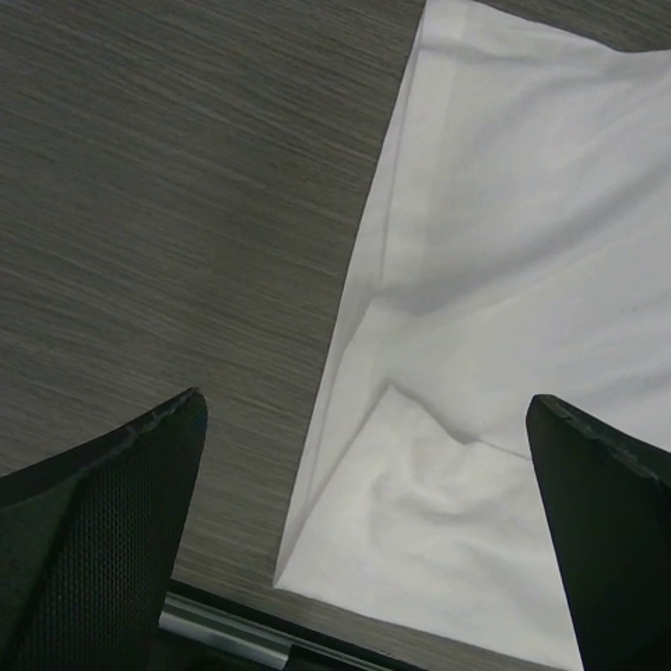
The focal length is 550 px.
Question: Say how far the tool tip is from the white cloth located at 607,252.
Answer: 212mm

